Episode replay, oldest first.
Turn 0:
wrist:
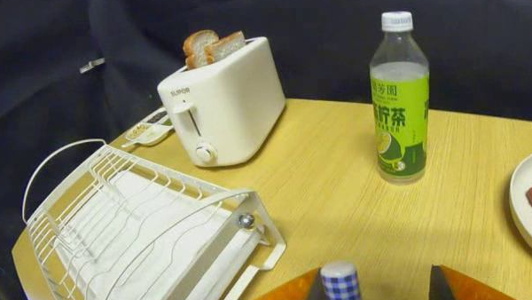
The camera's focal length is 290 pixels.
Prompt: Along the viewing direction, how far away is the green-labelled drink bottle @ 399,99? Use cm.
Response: About 23.5 cm.

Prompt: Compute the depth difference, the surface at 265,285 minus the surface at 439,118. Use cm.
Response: About -13.6 cm.

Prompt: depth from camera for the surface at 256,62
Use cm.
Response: About 43.4 cm.

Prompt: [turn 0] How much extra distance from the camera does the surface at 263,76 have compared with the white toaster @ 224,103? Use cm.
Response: About 8.3 cm.

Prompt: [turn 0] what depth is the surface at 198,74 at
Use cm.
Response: About 36.4 cm.

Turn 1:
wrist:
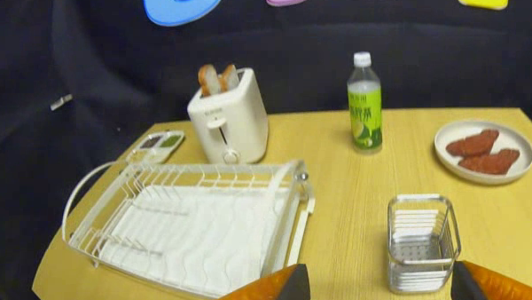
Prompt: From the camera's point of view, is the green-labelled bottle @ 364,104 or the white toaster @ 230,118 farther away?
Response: The white toaster.

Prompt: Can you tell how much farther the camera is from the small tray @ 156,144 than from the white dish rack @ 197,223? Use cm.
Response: About 30.3 cm.

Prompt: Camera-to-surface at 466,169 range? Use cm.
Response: About 38.7 cm.

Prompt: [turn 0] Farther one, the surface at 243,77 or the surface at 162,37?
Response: The surface at 162,37.

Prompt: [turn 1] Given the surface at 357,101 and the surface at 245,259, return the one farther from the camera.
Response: The surface at 357,101.

